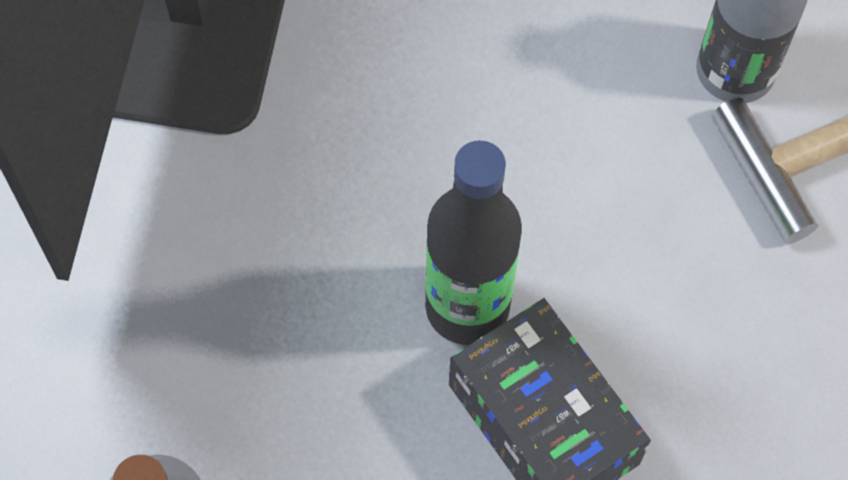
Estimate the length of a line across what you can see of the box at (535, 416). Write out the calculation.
Physical size ~ 9.0 cm
Opposite edges: (493, 447), (599, 372)
Size in pixels = sqrt((599 - 493)**2 + (447 - 372)**2) = 130 px
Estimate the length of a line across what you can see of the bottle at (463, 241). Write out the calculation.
Physical size ~ 5.8 cm
Opposite edges: (427, 240), (519, 244)
Size in pixels = sqrt((519 - 427)**2 + (244 - 240)**2) = 92 px
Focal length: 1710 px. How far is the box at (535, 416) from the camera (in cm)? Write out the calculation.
Distance = focal length * physical size / size in pixels = 1710 * 9.0 / 130 = 118.4 cm
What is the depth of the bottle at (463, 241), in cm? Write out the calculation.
Distance = focal length * physical size / size in pixels = 1710 * 5.8 / 92 = 107.8 cm
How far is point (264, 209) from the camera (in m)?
1.23
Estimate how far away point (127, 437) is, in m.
1.17
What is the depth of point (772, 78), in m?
1.25
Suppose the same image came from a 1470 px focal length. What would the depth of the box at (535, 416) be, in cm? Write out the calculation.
Distance = focal length * physical size / size in pixels = 1470 * 9.0 / 130 = 101.8 cm
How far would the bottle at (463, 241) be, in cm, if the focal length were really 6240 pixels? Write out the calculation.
Distance = focal length * physical size / size in pixels = 6240 * 5.8 / 92 = 393.4 cm
